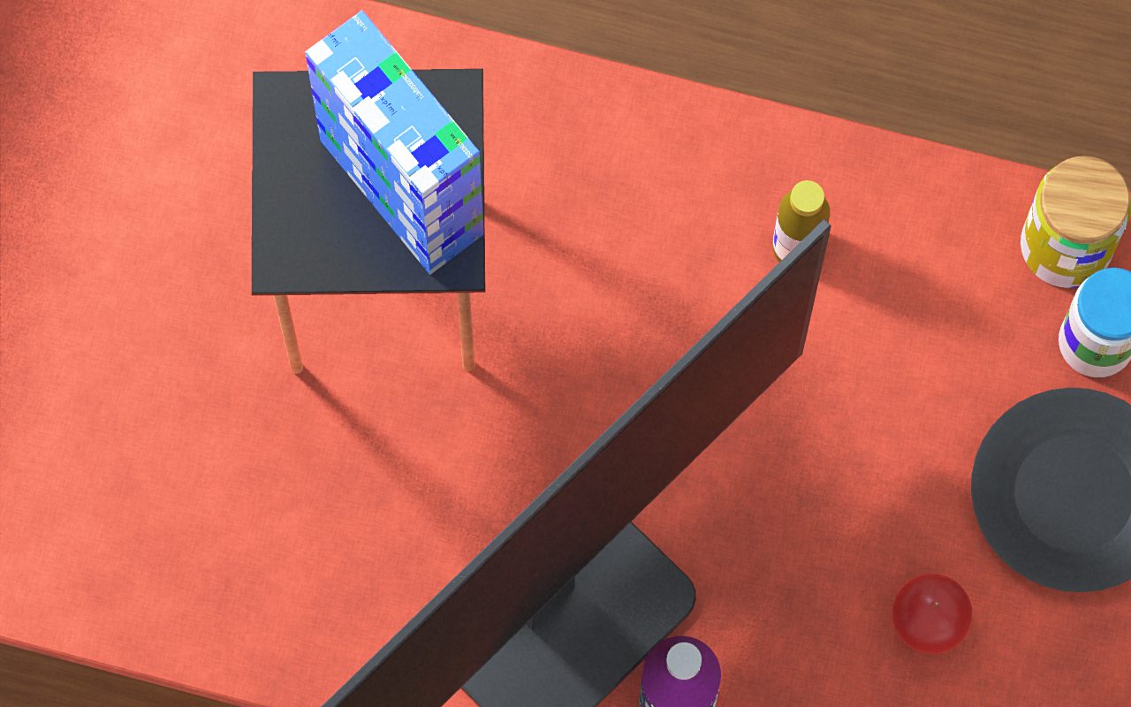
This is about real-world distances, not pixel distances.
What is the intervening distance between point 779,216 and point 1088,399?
33.7 centimetres

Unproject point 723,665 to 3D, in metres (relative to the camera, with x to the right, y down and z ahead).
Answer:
(0.144, 0.285, 3.612)

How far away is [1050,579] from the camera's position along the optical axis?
11.868ft

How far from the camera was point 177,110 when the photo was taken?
375.7cm

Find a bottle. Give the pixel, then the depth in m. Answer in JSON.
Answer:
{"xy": [680, 674], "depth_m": 3.391}

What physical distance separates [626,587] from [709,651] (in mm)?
187

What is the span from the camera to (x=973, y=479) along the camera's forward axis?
3.641m

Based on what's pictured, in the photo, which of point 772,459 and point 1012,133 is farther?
point 1012,133

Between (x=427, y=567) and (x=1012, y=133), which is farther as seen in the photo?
(x=1012, y=133)

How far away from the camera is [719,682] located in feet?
11.334

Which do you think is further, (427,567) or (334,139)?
(427,567)

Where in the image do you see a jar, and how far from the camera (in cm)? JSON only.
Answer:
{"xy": [1075, 221], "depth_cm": 357.8}

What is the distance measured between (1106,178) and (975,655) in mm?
452

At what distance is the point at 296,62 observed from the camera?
3771 millimetres

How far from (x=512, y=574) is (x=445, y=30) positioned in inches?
28.37

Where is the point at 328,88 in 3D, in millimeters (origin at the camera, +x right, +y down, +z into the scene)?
(-194, -216, 3228)

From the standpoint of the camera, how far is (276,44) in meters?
3.776

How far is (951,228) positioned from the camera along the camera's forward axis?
3727 mm

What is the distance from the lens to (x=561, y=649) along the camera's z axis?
3605 mm
